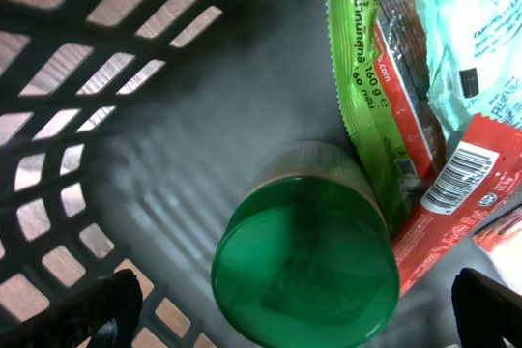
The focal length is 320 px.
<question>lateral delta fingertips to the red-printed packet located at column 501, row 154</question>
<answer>Right 7.3 centimetres</answer>
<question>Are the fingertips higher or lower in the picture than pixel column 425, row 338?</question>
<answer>Higher</answer>
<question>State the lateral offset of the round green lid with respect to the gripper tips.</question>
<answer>Right 0.3 centimetres</answer>
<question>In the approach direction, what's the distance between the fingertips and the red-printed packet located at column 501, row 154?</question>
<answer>About 3.3 centimetres</answer>
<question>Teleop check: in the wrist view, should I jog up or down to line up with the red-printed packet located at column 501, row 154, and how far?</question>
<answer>Up 3.0 centimetres</answer>
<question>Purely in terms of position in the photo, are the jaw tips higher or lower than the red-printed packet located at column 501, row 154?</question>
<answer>Lower</answer>
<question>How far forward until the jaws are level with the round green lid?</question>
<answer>About 0.8 centimetres</answer>
